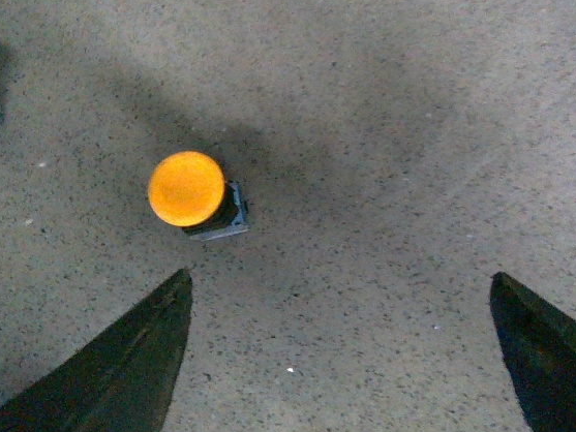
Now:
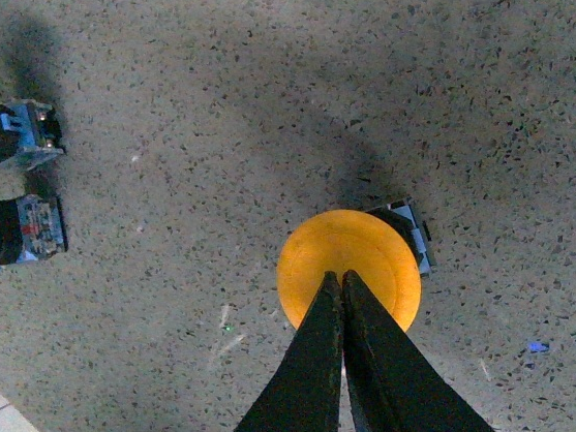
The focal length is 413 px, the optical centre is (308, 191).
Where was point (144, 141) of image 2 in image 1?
[67, 136]
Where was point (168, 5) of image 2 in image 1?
[110, 56]
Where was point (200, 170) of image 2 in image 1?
[106, 160]
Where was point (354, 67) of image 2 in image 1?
[221, 113]
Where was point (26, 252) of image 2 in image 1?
out of view
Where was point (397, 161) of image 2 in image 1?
[238, 169]
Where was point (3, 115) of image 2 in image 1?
out of view
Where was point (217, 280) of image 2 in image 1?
[100, 237]
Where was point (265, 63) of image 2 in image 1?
[167, 102]
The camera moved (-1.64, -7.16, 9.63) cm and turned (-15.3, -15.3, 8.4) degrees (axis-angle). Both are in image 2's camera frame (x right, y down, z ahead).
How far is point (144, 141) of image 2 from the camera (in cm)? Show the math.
In image 1: (67, 136)
Lens distortion: small
Without the rotation = (67, 136) rotated by (15.3, 15.3, -8.4) degrees = (176, 57)
Parallax in y = 57 − 141 = -84 px
Pixels from centre = 57 − 191 = -134 px
Depth = (focal length × move down − pixels from centre × move ahead) ÷ parallax = (413 × (-7.16) − (-134) × 9.63) ÷ (-84) = (-2957.08 − (-1290.42)) ÷ (-84) = -1666.66 ÷ (-84) = 19.8 cm
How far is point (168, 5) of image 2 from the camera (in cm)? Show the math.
In image 1: (110, 56)
Lens distortion: small
Without the rotation = (110, 56) rotated by (15.3, 15.3, -8.4) degrees = (193, -35)
Parallax in y = -35 − 5 = -40 px
Pixels from centre = -35 − 191 = -226 px
Depth = (focal length × move down − pixels from centre × move ahead) ÷ parallax = (413 × (-7.16) − (-226) × 9.63) ÷ (-40) = (-2957.08 − (-2176.38)) ÷ (-40) = -780.7 ÷ (-40) = 19.5 cm
